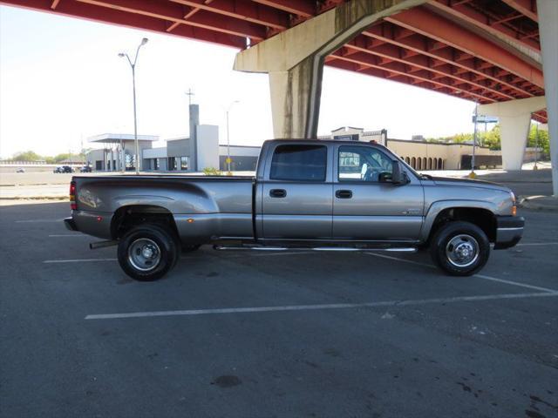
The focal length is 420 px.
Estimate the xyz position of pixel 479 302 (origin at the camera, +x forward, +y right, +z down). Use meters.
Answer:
(5.11, 2.44, 1.14)

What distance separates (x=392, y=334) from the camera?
4168 millimetres

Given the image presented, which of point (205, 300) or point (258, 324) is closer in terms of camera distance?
point (258, 324)

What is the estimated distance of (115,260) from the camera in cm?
746

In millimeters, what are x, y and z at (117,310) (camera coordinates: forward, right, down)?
(4887, -1877, 1179)

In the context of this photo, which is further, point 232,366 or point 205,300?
point 205,300

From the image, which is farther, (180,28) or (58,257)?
(180,28)

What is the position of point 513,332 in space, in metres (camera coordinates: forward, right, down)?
(4.22, 2.35, 1.24)

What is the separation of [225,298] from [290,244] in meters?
1.38

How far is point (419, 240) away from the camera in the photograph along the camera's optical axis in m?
6.16

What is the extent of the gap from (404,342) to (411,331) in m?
0.30

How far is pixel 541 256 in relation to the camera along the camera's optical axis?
7.55m

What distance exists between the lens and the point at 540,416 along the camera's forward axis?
9.26ft

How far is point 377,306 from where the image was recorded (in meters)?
4.96

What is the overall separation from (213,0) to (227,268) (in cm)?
1508

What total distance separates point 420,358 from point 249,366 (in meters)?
1.49

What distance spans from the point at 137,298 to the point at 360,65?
29433 millimetres

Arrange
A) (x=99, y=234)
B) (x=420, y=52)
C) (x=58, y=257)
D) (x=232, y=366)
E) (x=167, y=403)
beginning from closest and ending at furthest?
1. (x=167, y=403)
2. (x=232, y=366)
3. (x=99, y=234)
4. (x=58, y=257)
5. (x=420, y=52)

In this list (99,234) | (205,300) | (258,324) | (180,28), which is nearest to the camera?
(258,324)

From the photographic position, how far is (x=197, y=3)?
17672mm

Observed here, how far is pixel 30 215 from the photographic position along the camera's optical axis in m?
13.8

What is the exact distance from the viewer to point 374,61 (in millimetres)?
29453

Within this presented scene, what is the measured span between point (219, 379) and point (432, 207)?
4029mm
